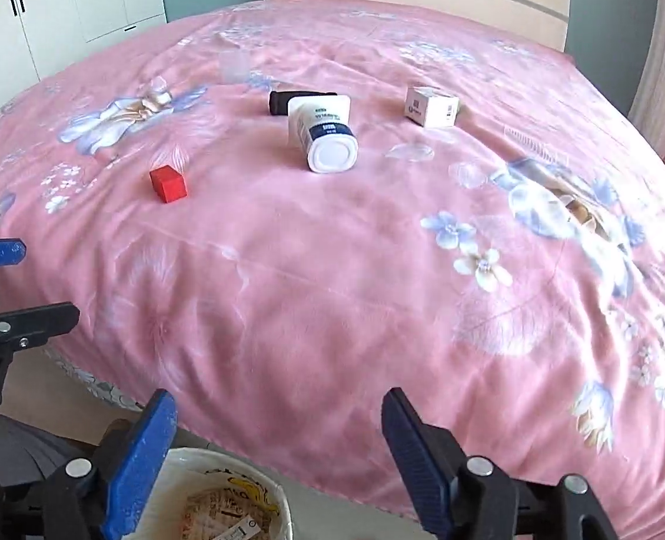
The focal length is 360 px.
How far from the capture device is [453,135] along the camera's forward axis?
426 millimetres

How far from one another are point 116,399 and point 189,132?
36.1cm

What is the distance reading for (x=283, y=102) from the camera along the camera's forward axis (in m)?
0.420

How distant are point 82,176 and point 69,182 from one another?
0.017 metres

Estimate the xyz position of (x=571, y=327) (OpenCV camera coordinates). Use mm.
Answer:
(190, 39, 237)

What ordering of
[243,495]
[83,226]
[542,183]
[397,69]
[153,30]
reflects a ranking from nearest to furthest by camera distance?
1. [83,226]
2. [542,183]
3. [243,495]
4. [397,69]
5. [153,30]

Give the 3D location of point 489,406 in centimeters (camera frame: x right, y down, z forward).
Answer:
(10.3, 8.3, 20.4)

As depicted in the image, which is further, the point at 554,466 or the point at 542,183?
the point at 542,183

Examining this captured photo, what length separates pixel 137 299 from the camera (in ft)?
0.829

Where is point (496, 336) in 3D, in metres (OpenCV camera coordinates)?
(0.113, 0.042, 0.225)

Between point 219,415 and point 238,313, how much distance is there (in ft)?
0.300

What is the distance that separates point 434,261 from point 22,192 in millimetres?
452

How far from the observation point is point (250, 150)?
1.173 feet

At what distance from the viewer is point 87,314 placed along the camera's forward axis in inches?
10.29

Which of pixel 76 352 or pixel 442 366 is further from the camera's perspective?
pixel 76 352

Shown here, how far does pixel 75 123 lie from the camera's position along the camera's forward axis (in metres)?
0.444

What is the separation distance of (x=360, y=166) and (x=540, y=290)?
200 mm

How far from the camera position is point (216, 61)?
2.030 feet

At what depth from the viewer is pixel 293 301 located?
0.238 metres

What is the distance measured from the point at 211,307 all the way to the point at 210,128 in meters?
0.260

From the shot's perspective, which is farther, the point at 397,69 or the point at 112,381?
the point at 397,69

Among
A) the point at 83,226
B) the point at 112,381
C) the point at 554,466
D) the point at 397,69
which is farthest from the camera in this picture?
the point at 397,69

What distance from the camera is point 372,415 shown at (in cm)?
21.7
